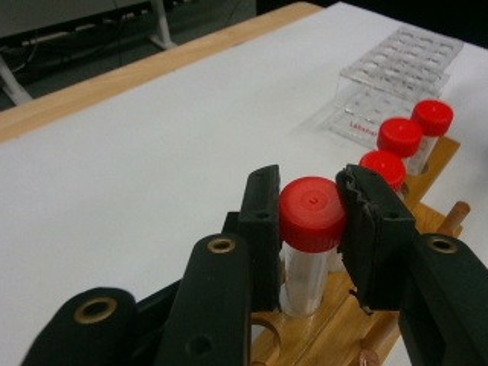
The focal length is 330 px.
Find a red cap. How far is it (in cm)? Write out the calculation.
Location: (313, 212)
Edge pixels: (312, 177), (312, 252)
Apparent size = 252 - 177 = 75 px
Real size ≈ 2.2 cm
Depth = focal length * real size / apparent size = 330 * 2.2 / 75 = 9.7 cm
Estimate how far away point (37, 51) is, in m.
1.73
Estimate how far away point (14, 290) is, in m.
0.23
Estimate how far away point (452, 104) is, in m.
0.42
